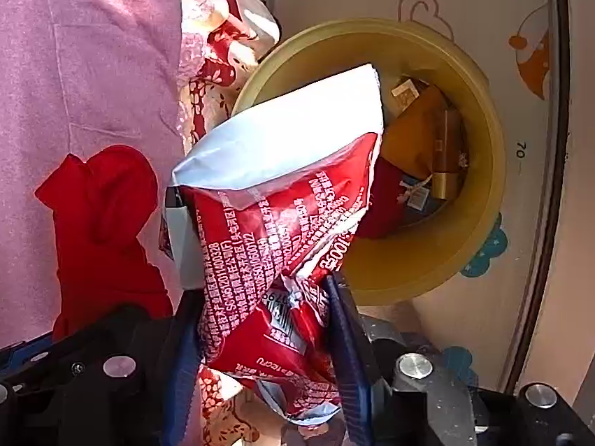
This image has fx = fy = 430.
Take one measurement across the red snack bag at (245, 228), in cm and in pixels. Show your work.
Actual span ≈ 5.1 cm
Edge pixels: (165, 216), (348, 245)
Apparent span = √((348 − 165)² + (245 − 216)²) = 185 px
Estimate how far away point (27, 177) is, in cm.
27.0
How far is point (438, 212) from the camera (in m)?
0.56
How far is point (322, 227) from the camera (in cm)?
10.9
